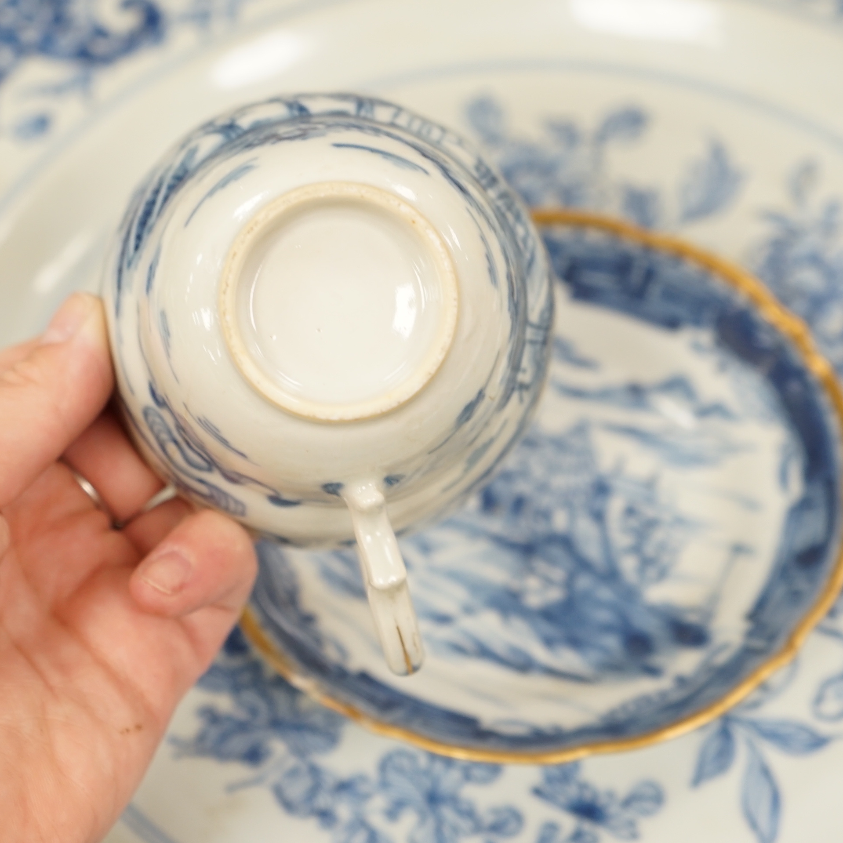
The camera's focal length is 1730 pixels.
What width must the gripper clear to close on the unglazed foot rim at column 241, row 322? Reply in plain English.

I'd put it at 0.04 m.

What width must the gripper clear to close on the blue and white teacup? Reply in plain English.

I'd put it at 0.08 m.

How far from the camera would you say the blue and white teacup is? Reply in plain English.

About 0.29 m from the camera.

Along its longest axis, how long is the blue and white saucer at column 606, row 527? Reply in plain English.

Estimated 0.12 m.

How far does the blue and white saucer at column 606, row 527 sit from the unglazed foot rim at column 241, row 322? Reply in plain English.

They're about 0.12 m apart.

